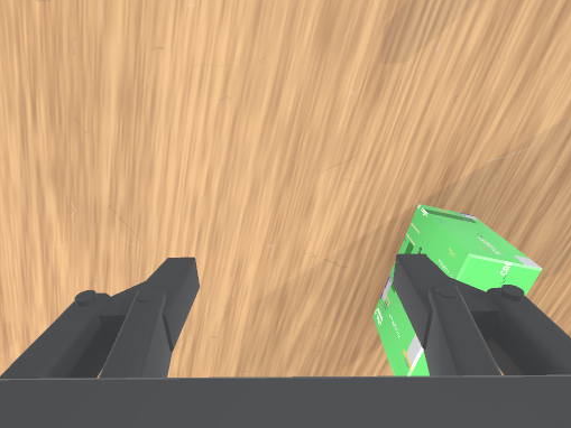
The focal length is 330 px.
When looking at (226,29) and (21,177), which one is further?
(21,177)

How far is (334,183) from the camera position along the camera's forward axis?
0.529 ft

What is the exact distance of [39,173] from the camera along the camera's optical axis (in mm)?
159

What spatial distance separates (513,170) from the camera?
15.9cm

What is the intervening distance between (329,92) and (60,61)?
115 mm

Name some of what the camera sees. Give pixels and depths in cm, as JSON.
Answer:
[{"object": "box", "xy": [459, 260], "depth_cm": 12.4}]

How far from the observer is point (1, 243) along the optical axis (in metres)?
0.175

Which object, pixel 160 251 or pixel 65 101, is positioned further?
pixel 160 251

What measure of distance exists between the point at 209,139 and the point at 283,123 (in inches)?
1.38

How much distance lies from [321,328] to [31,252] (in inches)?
6.52

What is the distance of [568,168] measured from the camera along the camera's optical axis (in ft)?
0.519

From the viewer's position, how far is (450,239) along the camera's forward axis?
132 mm

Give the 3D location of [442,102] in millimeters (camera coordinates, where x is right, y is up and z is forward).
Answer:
(70, 50, 146)

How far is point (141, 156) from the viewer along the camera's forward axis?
6.15 inches

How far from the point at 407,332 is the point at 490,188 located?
81mm

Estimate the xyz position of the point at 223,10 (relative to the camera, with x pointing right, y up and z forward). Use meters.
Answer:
(-0.025, 0.082, 0.133)

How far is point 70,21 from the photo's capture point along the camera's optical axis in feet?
0.441
